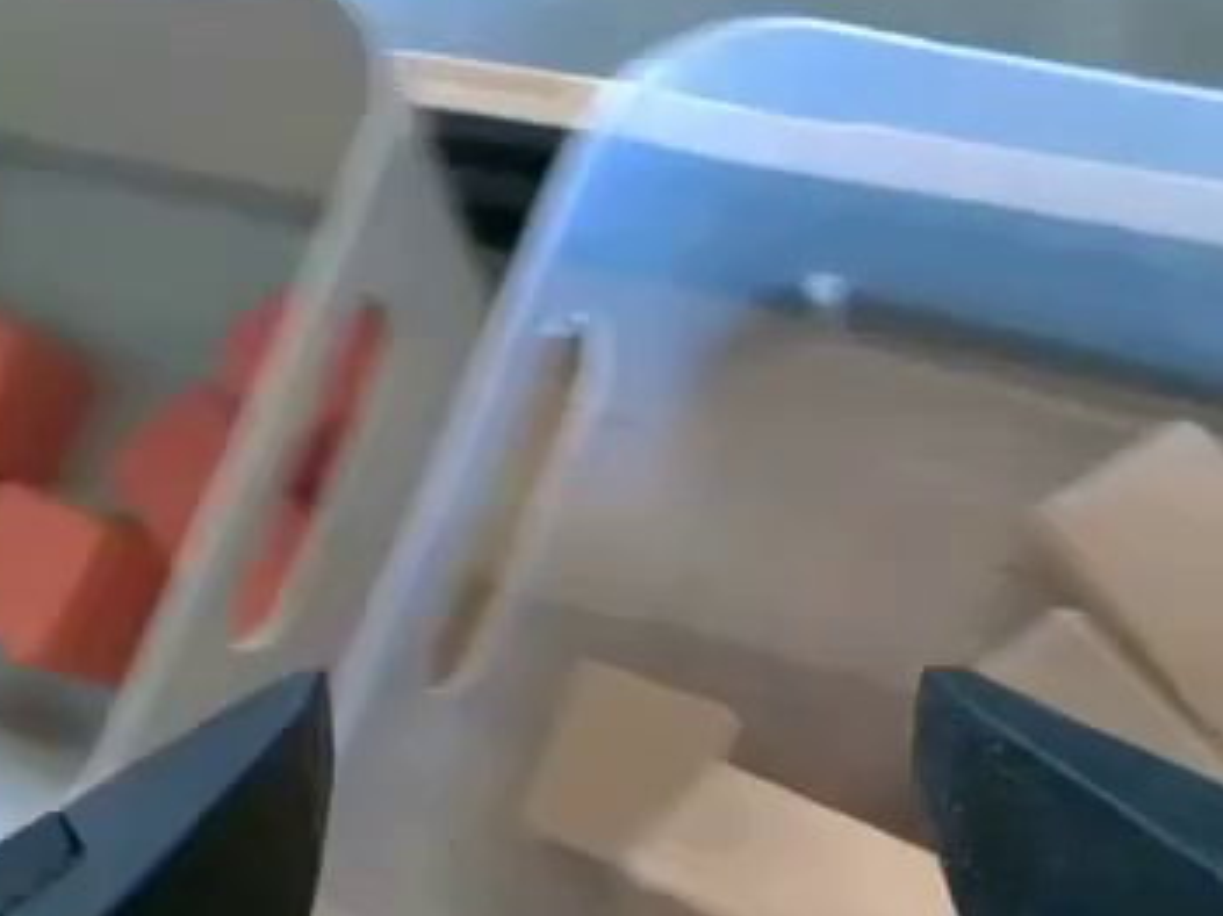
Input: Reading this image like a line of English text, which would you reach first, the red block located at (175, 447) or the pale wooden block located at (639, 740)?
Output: The red block
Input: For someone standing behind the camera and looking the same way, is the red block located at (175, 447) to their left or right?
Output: Left
